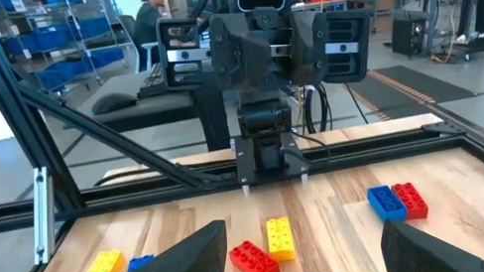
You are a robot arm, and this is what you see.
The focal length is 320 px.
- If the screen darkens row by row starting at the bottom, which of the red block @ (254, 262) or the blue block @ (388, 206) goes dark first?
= the red block
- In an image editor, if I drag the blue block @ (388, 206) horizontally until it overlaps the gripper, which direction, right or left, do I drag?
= left
